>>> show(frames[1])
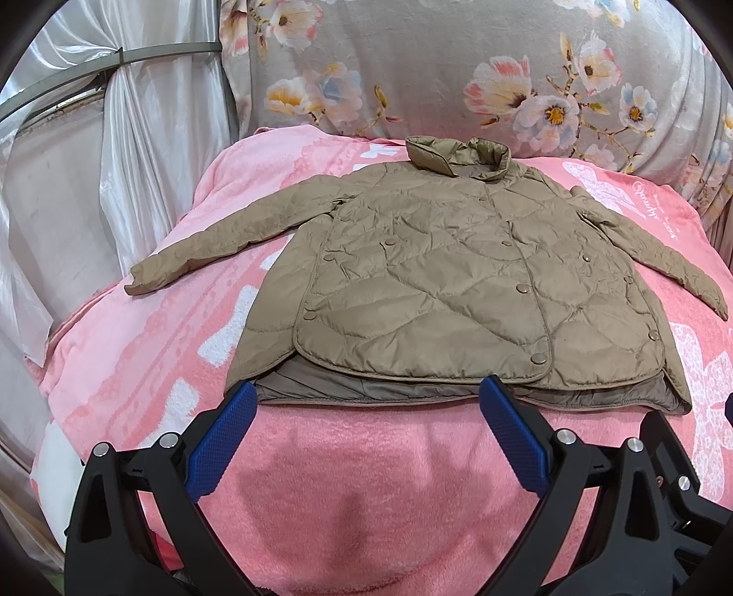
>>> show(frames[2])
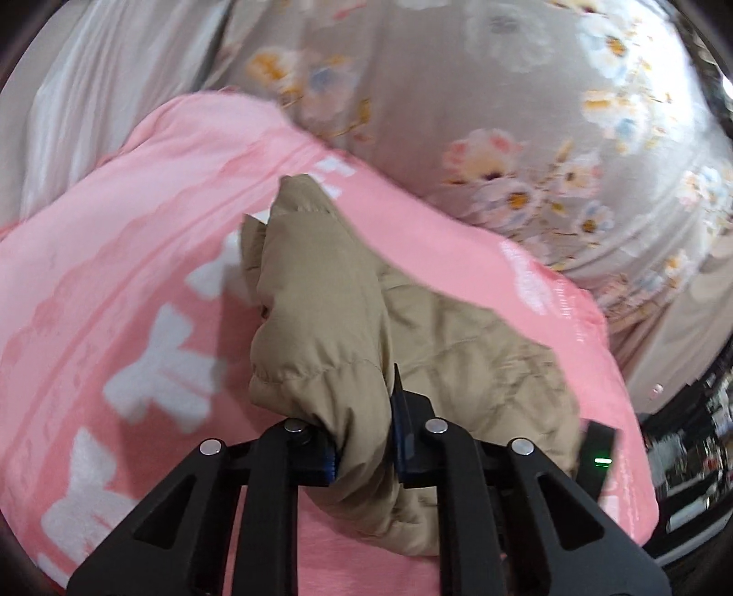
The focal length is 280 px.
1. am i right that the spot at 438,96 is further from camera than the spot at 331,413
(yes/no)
yes
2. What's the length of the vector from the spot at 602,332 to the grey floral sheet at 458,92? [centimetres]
96.1 cm
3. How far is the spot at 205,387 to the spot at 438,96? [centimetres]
68.7 cm
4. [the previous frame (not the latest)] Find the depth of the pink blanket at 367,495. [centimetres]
16.5 cm
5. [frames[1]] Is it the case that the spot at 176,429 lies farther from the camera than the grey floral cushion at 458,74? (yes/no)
no
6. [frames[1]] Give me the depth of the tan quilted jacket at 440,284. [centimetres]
26.5 cm
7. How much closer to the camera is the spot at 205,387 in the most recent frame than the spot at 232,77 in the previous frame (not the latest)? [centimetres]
31.4 cm
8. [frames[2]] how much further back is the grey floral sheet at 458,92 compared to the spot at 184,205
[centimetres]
14.6 cm
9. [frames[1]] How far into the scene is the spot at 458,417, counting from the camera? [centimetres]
20.1 cm
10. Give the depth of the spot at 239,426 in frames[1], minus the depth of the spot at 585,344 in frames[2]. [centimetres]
-56.6 cm
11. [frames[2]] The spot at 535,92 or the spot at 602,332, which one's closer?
the spot at 535,92
